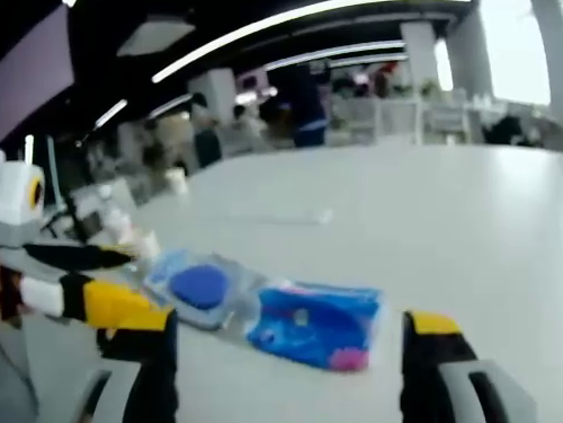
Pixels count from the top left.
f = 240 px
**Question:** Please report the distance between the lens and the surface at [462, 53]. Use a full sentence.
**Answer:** The camera is separated from the surface at [462, 53] by 118.6 inches.

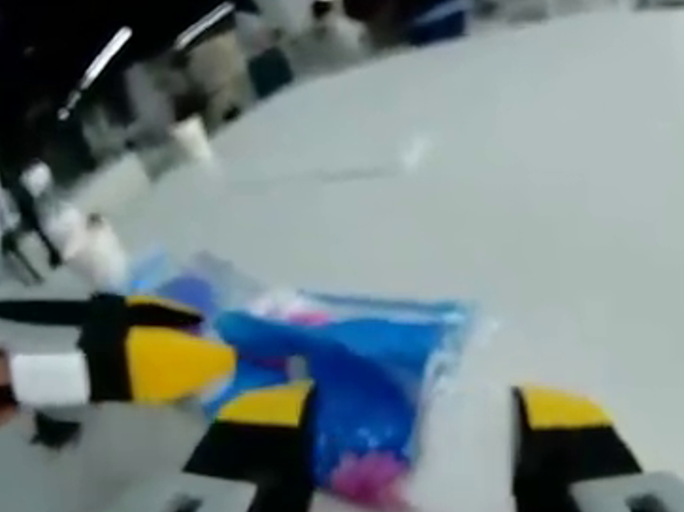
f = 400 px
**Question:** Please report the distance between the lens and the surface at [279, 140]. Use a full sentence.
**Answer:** The camera is separated from the surface at [279, 140] by 25.6 inches.

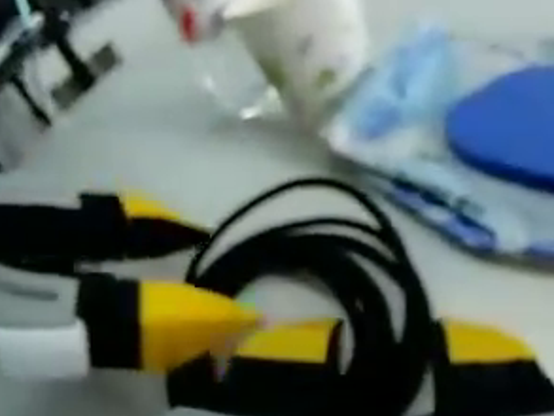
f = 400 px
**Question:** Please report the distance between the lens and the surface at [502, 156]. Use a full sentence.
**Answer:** The camera is separated from the surface at [502, 156] by 5.5 inches.

